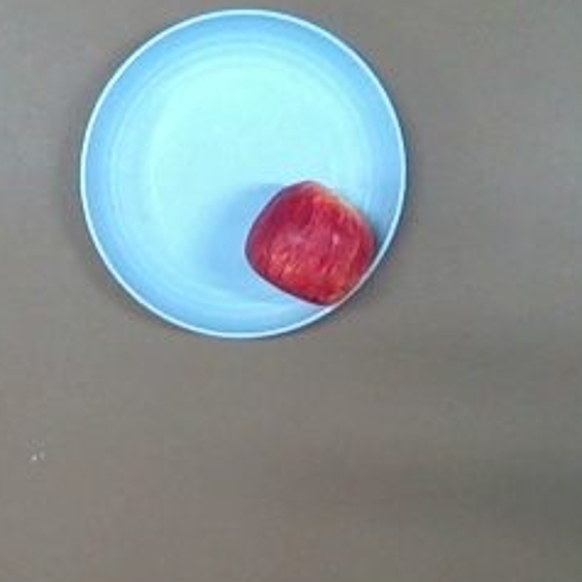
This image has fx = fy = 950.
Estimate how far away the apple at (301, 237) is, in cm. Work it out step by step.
Real size ≈ 7.1 cm
Edges: (263, 212), (361, 277)
Size in pixels = √((361 − 263)² + (277 − 212)²) = 118 px
Depth = focal length × real size ÷ size in pixels = 950 × 7.1 ÷ 118 = 57.2 cm
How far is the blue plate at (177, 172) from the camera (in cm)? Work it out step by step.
Real size ≈ 19.8 cm
Edges: (243, 11), (243, 336)
Size in pixels = 336 − 11 = 325 px
Depth = focal length × real size ÷ size in pixels = 950 × 19.8 ÷ 325 = 57.9 cm
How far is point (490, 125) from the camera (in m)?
0.59
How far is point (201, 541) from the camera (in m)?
0.64
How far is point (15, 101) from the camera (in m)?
0.60
